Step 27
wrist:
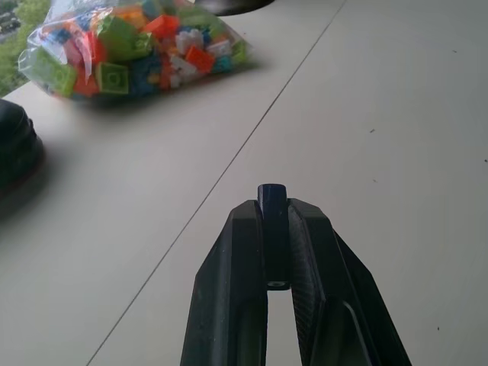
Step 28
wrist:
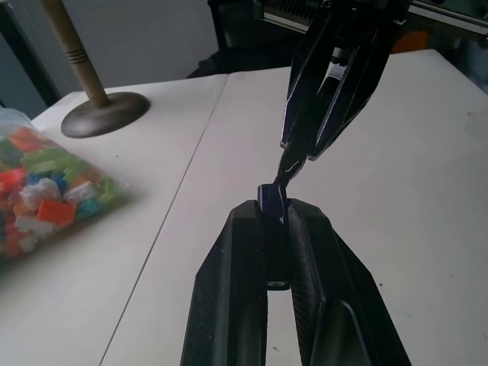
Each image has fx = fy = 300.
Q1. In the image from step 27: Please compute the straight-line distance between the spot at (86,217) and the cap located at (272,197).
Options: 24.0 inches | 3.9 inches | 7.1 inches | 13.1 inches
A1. 7.1 inches

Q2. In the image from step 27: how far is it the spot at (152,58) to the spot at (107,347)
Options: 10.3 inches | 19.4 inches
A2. 10.3 inches

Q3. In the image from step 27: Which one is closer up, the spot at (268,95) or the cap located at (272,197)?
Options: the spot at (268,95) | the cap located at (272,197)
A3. the cap located at (272,197)

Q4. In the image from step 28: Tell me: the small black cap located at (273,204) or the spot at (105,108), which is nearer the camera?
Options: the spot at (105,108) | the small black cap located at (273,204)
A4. the small black cap located at (273,204)

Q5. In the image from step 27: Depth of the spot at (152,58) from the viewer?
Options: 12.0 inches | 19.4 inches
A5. 12.0 inches

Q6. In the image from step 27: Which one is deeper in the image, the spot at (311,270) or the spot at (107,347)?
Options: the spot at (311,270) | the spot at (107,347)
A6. the spot at (107,347)

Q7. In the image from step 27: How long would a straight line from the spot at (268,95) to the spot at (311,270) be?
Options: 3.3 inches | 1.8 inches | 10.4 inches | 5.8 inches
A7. 10.4 inches

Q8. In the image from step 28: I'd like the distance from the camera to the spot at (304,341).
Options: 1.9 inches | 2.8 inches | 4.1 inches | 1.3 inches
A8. 2.8 inches

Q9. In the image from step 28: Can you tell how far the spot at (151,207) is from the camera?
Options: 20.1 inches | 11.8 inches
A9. 11.8 inches

